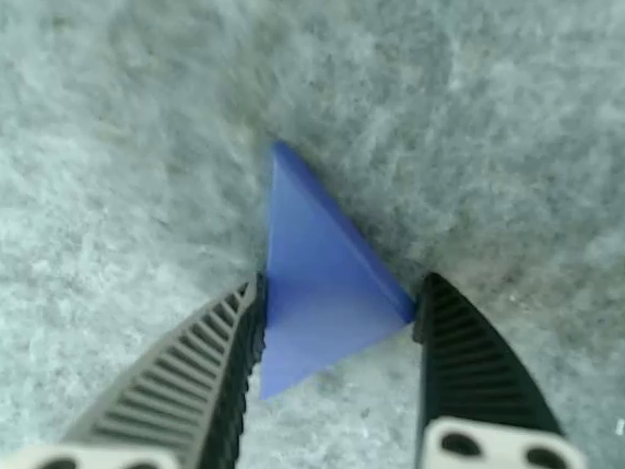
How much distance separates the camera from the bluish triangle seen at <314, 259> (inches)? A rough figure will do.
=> 4
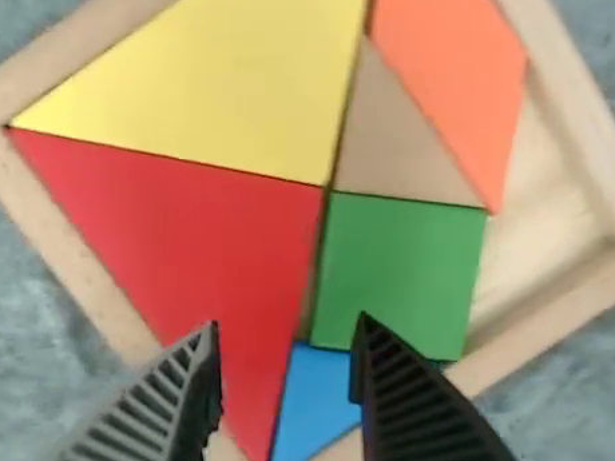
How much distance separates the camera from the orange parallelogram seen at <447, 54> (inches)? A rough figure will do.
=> 5
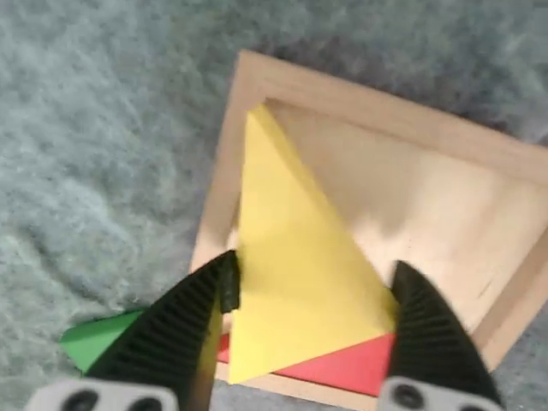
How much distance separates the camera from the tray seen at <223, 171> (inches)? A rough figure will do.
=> 5
